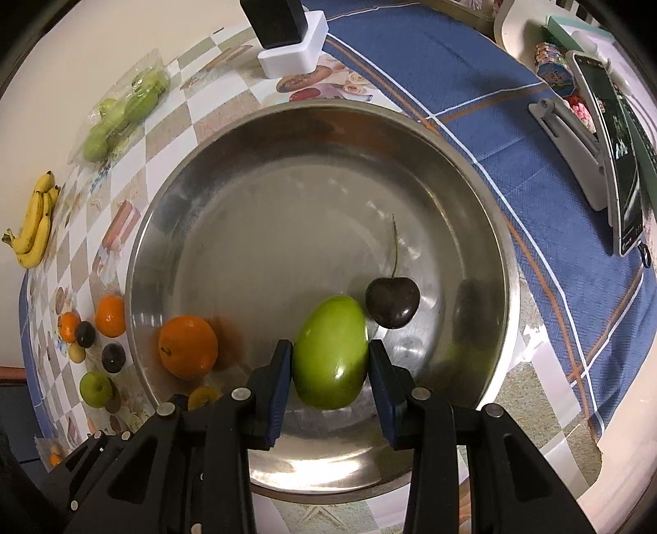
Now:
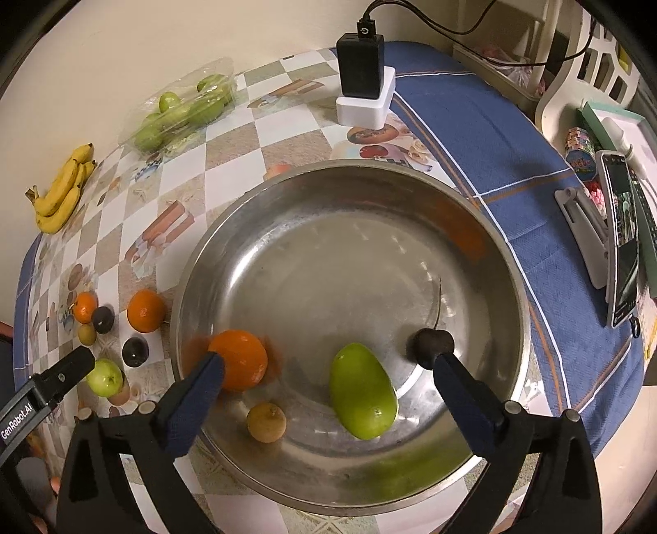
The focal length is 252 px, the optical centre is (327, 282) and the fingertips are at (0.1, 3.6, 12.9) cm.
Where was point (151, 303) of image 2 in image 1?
[114, 306]
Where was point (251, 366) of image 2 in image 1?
[198, 351]
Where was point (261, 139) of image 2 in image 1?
[193, 116]
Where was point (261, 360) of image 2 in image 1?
[209, 344]
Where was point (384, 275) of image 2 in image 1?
[329, 225]
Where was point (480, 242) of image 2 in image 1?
[434, 162]
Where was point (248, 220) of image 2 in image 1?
[177, 199]
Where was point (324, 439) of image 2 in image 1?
[292, 419]
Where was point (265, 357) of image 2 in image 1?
[215, 339]
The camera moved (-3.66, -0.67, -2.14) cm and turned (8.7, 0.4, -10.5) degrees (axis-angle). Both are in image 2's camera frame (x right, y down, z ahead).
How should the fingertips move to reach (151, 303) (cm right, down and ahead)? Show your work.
In image 1: (114, 306)
Lens distortion: too large to triangulate
Depth by eye ~ 16.7 cm
Right of the camera ~ -14.2 cm
Down from the camera ~ 1.7 cm
Offset = (right, down, depth) - fingertips = (-14.2, 1.7, 16.7) - (0.1, 3.6, 12.9) = (-14.3, -1.9, 3.8) cm
Between the fingers? no
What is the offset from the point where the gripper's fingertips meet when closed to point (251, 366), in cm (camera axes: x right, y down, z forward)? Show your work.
In image 1: (198, 351)
Lens distortion: too large to triangulate
Depth by eye ~ 14.0 cm
Right of the camera ~ -4.5 cm
Down from the camera ~ 5.0 cm
Offset = (right, down, depth) - fingertips = (-4.5, 5.0, 14.0) - (0.1, 3.6, 12.9) = (-4.6, 1.4, 1.1) cm
Between the fingers? maybe
